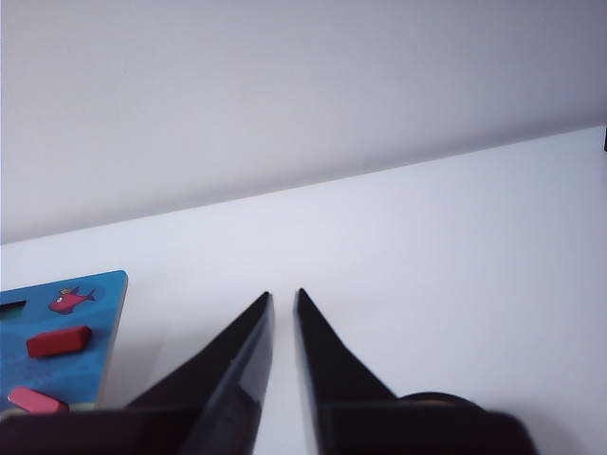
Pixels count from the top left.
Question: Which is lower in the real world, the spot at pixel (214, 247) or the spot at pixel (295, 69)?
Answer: It's the spot at pixel (214, 247).

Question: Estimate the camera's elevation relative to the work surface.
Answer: The camera is at 0.202 metres.

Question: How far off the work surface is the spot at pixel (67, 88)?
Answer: Its height is 0.167 metres.

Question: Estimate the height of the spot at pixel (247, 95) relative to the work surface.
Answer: Its height is 0.118 metres.

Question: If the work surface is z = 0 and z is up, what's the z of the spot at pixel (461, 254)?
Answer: Its height is 0.000 metres.

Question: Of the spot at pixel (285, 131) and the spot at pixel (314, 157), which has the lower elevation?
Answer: It's the spot at pixel (314, 157).

